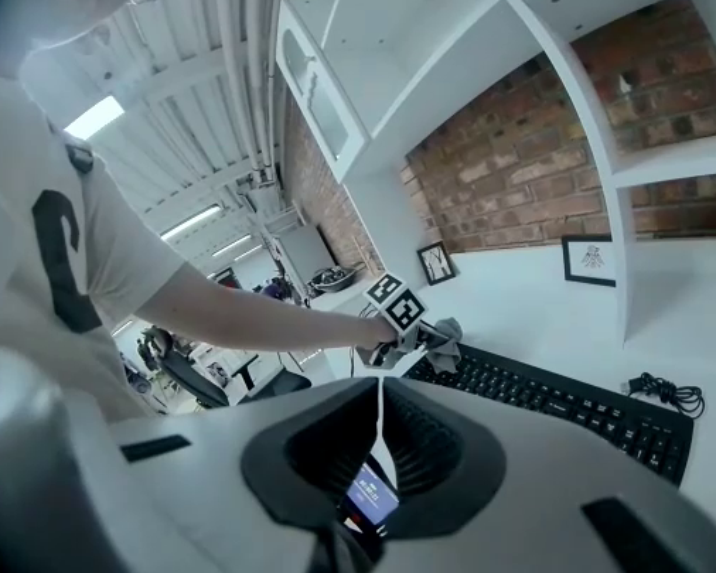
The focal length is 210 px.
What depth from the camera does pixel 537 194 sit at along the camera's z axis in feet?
1.406

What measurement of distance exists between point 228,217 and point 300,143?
2.912 meters

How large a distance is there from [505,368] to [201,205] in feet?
14.057

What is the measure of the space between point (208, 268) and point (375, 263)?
156.27 inches

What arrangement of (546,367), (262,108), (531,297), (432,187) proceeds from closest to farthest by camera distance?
(546,367) → (531,297) → (432,187) → (262,108)

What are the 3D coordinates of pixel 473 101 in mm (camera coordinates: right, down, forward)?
(309, -523, 425)

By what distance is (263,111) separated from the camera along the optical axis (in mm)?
1644

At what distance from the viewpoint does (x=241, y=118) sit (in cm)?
156.9

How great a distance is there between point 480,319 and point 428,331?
0.655 ft

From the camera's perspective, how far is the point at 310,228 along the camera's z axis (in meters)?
2.842

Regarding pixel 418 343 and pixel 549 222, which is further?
pixel 549 222

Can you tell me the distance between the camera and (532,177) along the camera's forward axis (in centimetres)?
41.5

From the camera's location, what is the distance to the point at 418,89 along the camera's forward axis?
290mm

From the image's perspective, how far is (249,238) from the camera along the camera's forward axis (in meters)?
4.218

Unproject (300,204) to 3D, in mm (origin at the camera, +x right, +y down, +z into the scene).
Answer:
(-912, -1268, 3189)

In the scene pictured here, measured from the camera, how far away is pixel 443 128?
0.565 m

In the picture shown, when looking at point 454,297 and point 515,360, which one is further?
point 454,297
